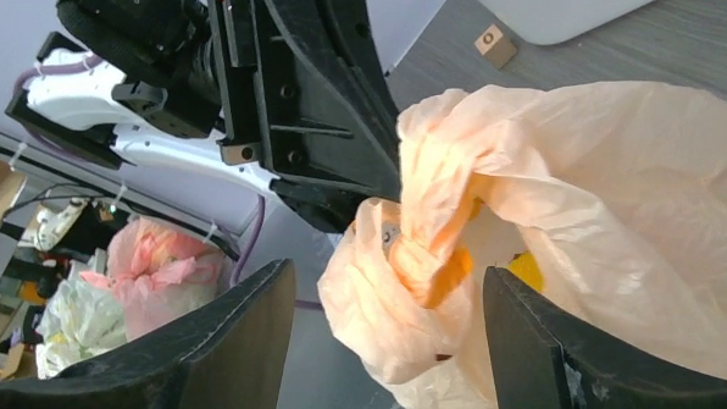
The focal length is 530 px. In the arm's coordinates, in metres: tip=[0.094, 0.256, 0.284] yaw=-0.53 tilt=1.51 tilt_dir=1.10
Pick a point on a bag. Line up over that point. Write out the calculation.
Bag: at (701, 216)
Where the gripper would land: (466, 317)
Error right in the image ≈ 0.066 m
Error up in the image ≈ 0.036 m
Image right, in the arm's axes = (cos(yaw), sin(yaw)) = (cos(-0.53), sin(-0.53)) = (0.863, -0.506)
Image up, in the arm's axes = (-sin(yaw), cos(yaw)) = (0.506, 0.863)
Move = error right × image right + error up × image up = 0.066 × (0.863, -0.506) + 0.036 × (0.506, 0.863) = (0.075, -0.002) m
New position = tip + move = (0.094, 0.256) + (0.075, -0.002) = (0.169, 0.254) m
Length of the move = √(0.075² + (-0.002)²) = 0.075 m
Lined up already (within 0.02 m)? 0.075 ≥ 0.02, so no
